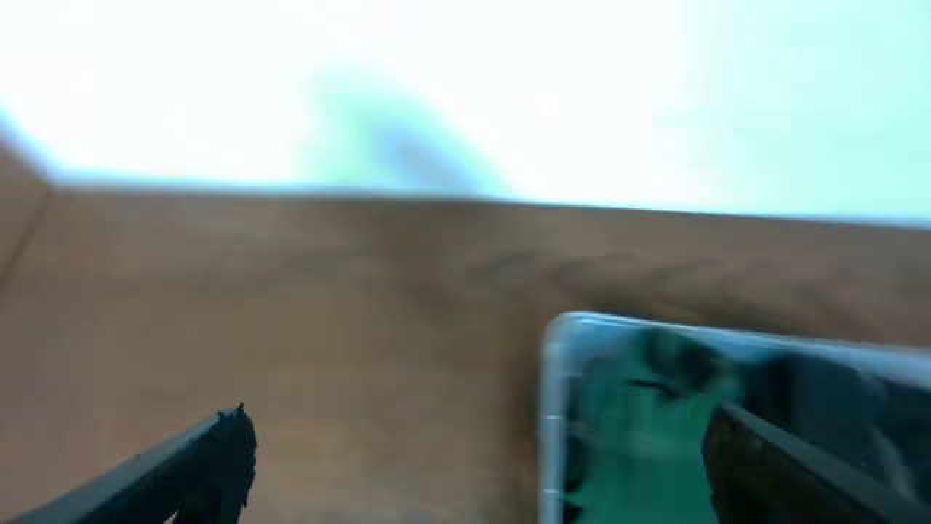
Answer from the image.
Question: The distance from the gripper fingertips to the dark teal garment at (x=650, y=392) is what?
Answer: Around 330 millimetres to the dark teal garment at (x=650, y=392).

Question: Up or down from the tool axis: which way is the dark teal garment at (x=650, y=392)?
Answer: In the gripper's frame, pointing straight at the dark teal garment at (x=650, y=392) requires the gripper to move down.

